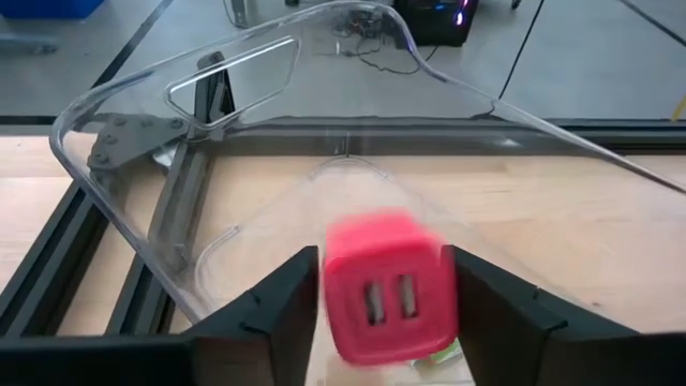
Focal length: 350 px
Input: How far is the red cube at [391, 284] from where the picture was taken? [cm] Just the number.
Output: 8
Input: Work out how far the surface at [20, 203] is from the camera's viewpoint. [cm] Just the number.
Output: 22
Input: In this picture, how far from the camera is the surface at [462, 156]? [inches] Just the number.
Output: 11
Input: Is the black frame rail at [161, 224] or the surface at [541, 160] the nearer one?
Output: black frame rail at [161, 224]
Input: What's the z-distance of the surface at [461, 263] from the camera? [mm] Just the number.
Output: 90
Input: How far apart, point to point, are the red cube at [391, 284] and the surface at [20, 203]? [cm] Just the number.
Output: 25
